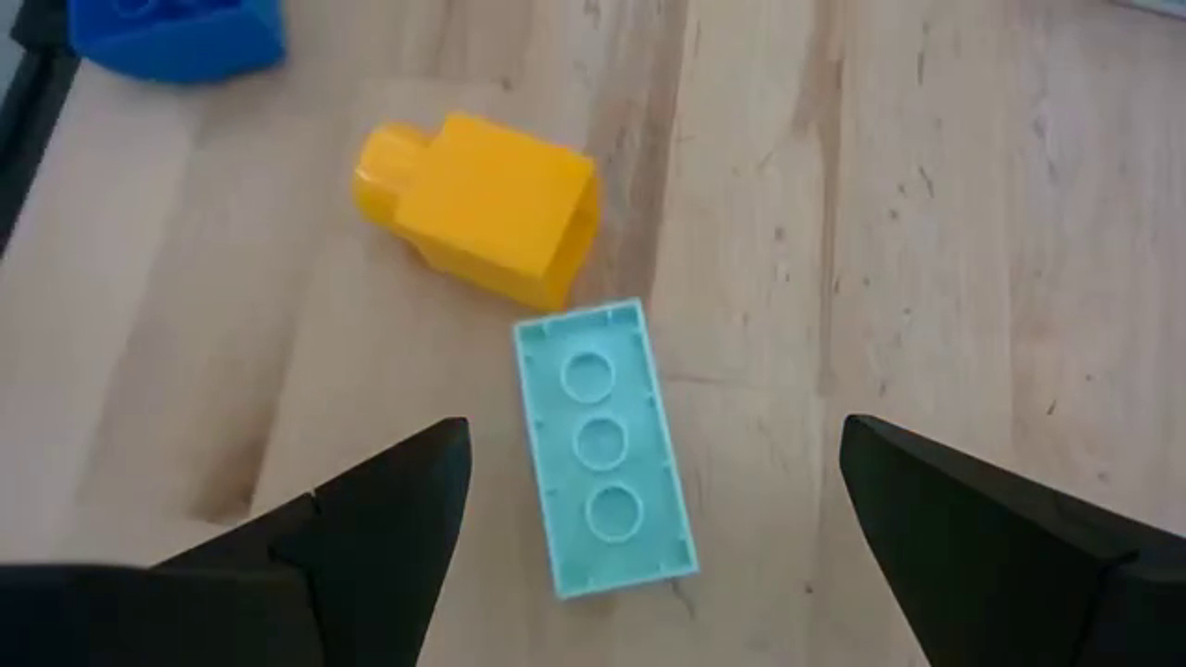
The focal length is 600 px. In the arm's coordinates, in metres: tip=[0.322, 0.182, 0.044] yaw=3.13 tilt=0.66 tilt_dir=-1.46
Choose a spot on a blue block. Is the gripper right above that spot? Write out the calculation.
Blue block: at (176, 37)
Going straight down, the gripper lands at: (653, 451)
Gap right in the image: about -0.125 m
Gap up in the image: about 0.109 m
Image right, in the arm's axes = (cos(yaw), sin(yaw)) = (cos(3.13), sin(3.13)) = (-1.000, 0.012)
Image up, in the arm's axes = (-sin(yaw), cos(yaw)) = (-0.012, -1.000)
Move = gap right * image right + gap up * image up = -0.125 * (-1.000, 0.012) + 0.109 * (-0.012, -1.000) = (0.124, -0.111) m
Goal = tip + move = (0.322, 0.182) + (0.124, -0.111) = (0.446, 0.071) m
Distance to move = sqrt(0.124^2 + (-0.111)^2) = 0.166 m
Lined up (within 0.02 m)? 0.166 >= 0.02, so no
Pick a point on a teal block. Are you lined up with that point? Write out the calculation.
Teal block: at (603, 451)
Going straight down, the gripper lands at: (653, 451)
Gap right in the image: about -0.011 m
Gap up in the image: about 0.001 m
Image right, in the arm's axes = (cos(yaw), sin(yaw)) = (cos(3.13), sin(3.13)) = (-1.000, 0.012)
Image up, in the arm's axes = (-sin(yaw), cos(yaw)) = (-0.012, -1.000)
Move = gap right * image right + gap up * image up = -0.011 * (-1.000, 0.012) + 0.001 * (-0.012, -1.000) = (0.011, -0.001) m
Goal = tip + move = (0.322, 0.182) + (0.011, -0.001) = (0.333, 0.181) m
Distance to move = sqrt(0.011^2 + (-0.001)^2) = 0.011 m
Lined up (within 0.02 m)? 0.011 < 0.02, so yes
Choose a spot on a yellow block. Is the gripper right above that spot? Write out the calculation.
Yellow block: at (486, 210)
Going straight down, the gripper lands at: (653, 451)
Gap right in the image: about -0.036 m
Gap up in the image: about 0.051 m
Image right, in the arm's axes = (cos(yaw), sin(yaw)) = (cos(3.13), sin(3.13)) = (-1.000, 0.012)
Image up, in the arm's axes = (-sin(yaw), cos(yaw)) = (-0.012, -1.000)
Move = gap right * image right + gap up * image up = -0.036 * (-1.000, 0.012) + 0.051 * (-0.012, -1.000) = (0.035, -0.051) m
Goal = tip + move = (0.322, 0.182) + (0.035, -0.051) = (0.357, 0.131) m
Distance to move = sqrt(0.035^2 + (-0.051)^2) = 0.062 m
Lined up (within 0.02 m)? 0.062 >= 0.02, so no
